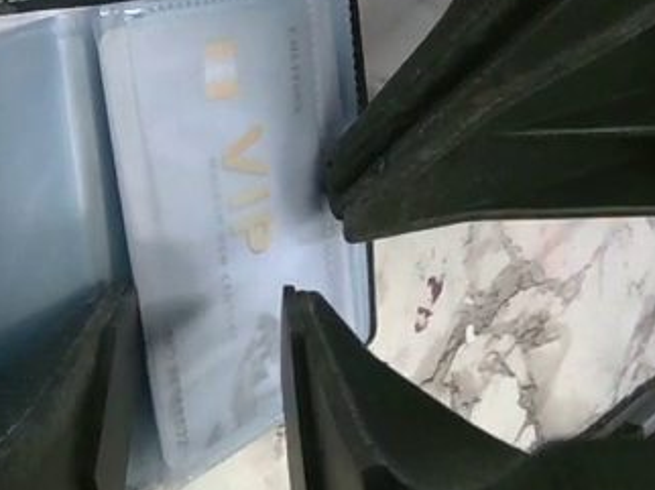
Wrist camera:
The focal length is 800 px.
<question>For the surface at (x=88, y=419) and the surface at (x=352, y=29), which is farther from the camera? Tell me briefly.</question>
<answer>Probably the surface at (x=352, y=29).</answer>
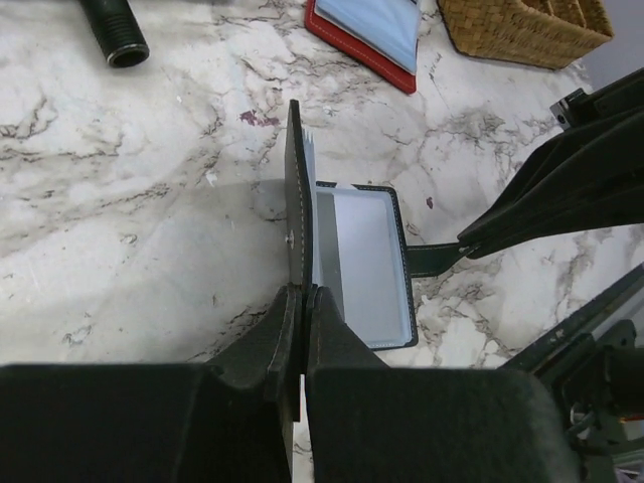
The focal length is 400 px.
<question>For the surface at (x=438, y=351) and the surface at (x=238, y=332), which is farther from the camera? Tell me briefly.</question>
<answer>Probably the surface at (x=438, y=351).</answer>
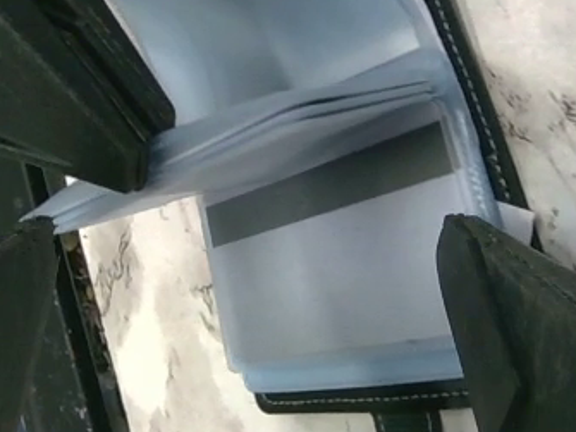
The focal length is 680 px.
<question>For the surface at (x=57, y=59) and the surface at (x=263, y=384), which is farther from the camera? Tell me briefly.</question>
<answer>Probably the surface at (x=263, y=384).</answer>
